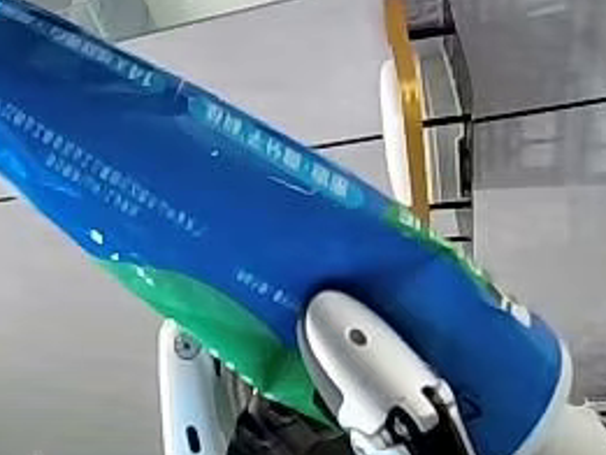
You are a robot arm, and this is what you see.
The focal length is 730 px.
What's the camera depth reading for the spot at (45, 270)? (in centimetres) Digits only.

94.0

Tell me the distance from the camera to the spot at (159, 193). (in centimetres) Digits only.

17.7

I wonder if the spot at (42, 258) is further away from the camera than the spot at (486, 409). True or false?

true

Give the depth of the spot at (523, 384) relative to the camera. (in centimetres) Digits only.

22.5

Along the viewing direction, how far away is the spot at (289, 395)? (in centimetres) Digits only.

21.3

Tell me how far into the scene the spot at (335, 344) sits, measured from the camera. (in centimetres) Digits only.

19.7

